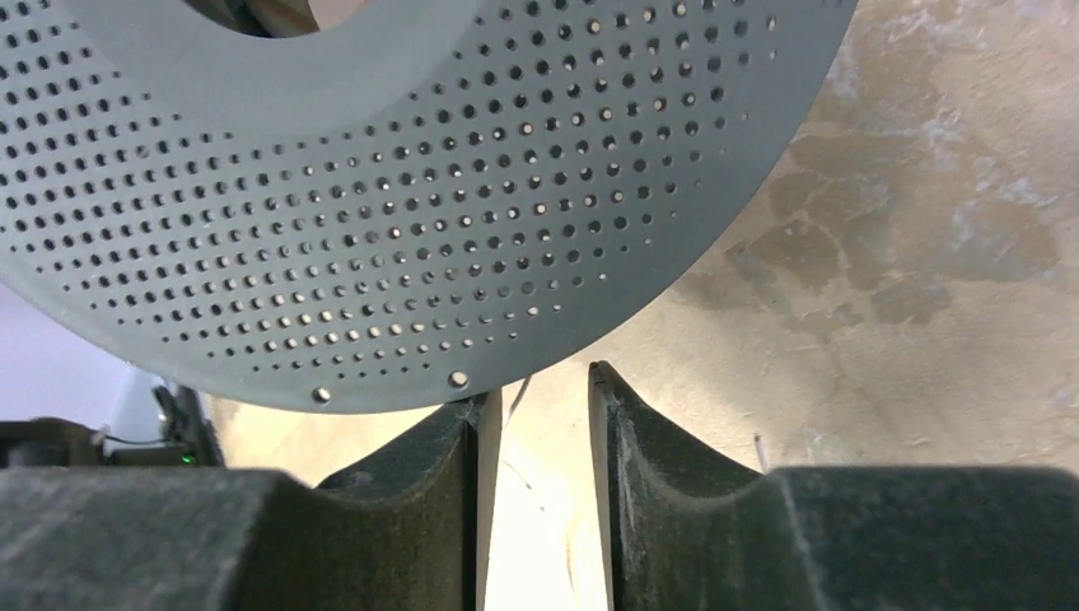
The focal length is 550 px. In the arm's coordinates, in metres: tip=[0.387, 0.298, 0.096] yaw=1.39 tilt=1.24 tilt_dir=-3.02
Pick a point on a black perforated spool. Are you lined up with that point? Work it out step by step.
Black perforated spool: at (361, 264)
Where the gripper would land, going straight down: (543, 370)
Gap right in the image ≈ 0.008 m (measured in the arm's xy plane; from this camera angle, the point appears left of the landing spot)
Gap up in the image ≈ 0.014 m
Image right, in the arm's axes = (cos(yaw), sin(yaw)) = (cos(1.39), sin(1.39)) = (0.180, 0.984)
Image up, in the arm's axes = (-sin(yaw), cos(yaw)) = (-0.984, 0.180)
Move = gap right × image right + gap up × image up = 0.008 × (0.180, 0.984) + 0.014 × (-0.984, 0.180) = (-0.012, 0.010) m
Goal = tip + move = (0.387, 0.298) + (-0.012, 0.010) = (0.375, 0.308) m
Distance to move = √((-0.012)² + 0.010²) = 0.016 m
Lined up (within 0.02 m)? 0.016 < 0.02, so yes
